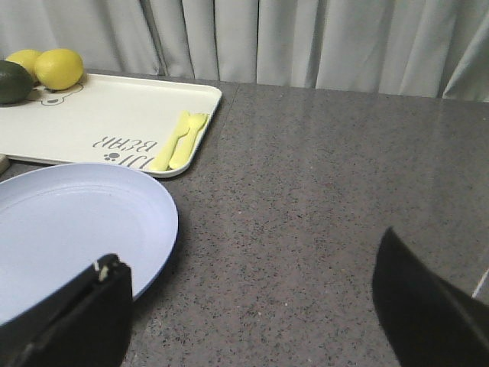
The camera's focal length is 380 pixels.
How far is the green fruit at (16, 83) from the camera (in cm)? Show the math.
Physical size: about 5.9 cm
Edge pixels: (16, 63), (16, 102)
Apparent size = 102 - 63 = 39 px
Distance = focal length * physical size / apparent size = 380 * 5.9 / 39 = 57.5 cm
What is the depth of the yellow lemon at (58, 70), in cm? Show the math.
Physical size: about 6.7 cm
Edge pixels: (58, 49), (58, 89)
Apparent size = 89 - 49 = 40 px
Distance = focal length * physical size / apparent size = 380 * 6.7 / 40 = 63.6 cm
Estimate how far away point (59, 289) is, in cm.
9.2
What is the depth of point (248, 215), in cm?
42.3
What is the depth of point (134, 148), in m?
0.520
